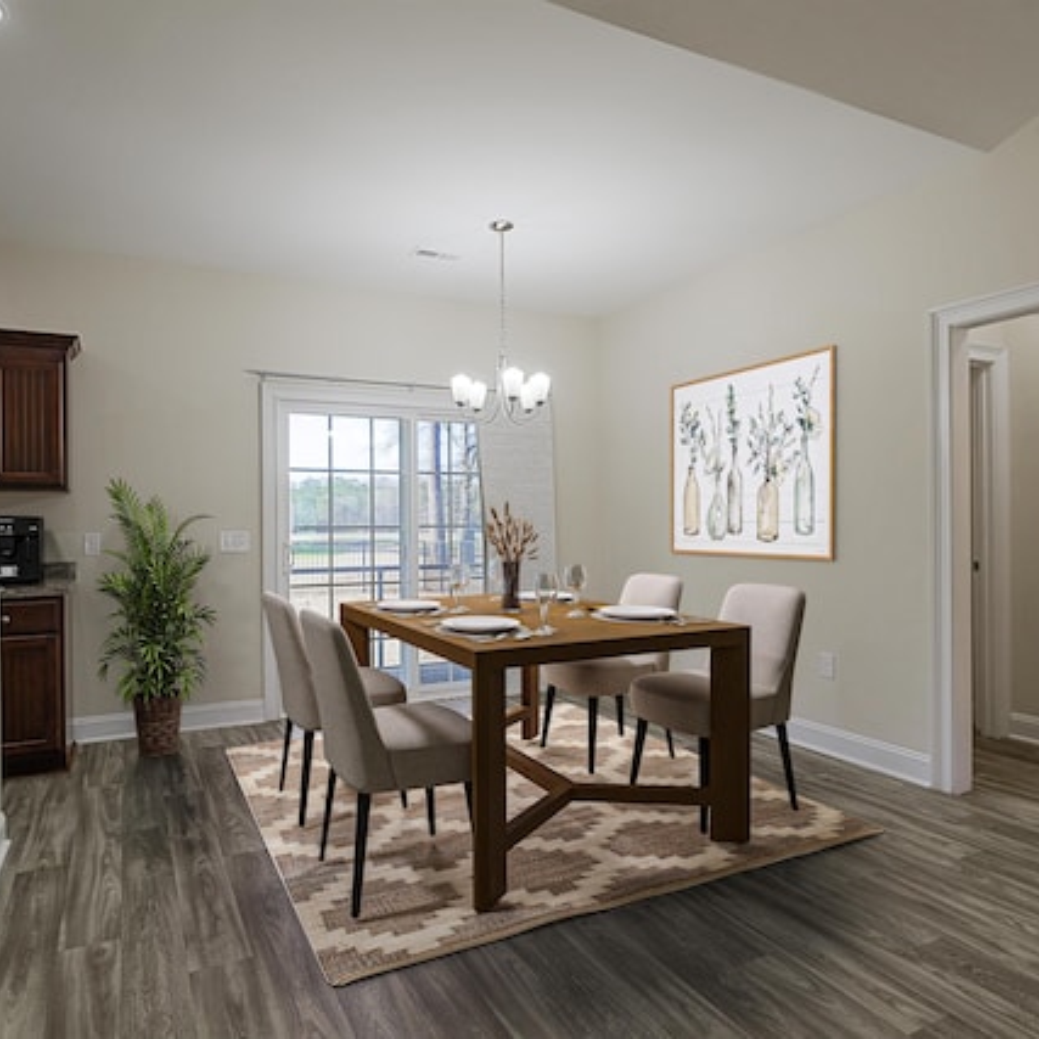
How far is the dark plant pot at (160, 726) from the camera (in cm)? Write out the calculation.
Opposite edges: (157, 696), (157, 757)
True size ≈ 31.6 cm
Size in the image = 757 − 696 = 61 px
Focal length ≈ 770 px
Distance = focal length × true size / size in the image = 770 × 31.6 / 61 = 398.9 cm
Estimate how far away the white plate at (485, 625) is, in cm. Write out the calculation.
Opposite edges: (440, 623), (521, 626)
True size ≈ 28.7 cm
Size in the image = √((521 − 440)² + (626 − 623)²) = 81 px
Distance = focal length × true size / size in the image = 770 × 28.7 / 81 = 272.8 cm
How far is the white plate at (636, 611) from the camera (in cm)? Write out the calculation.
Opposite edges: (594, 613), (677, 612)
True size ≈ 32.3 cm
Size in the image = √((677 − 594)² + (613 − 612)²) = 83 px
Distance = focal length × true size / size in the image = 770 × 32.3 / 83 = 299.7 cm
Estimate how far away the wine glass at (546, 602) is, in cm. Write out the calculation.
Opposite edges: (546, 572), (546, 634)
True size ≈ 23.5 cm
Size in the image = 634 − 572 = 62 px
Distance = focal length × true size / size in the image = 770 × 23.5 / 62 = 291.9 cm
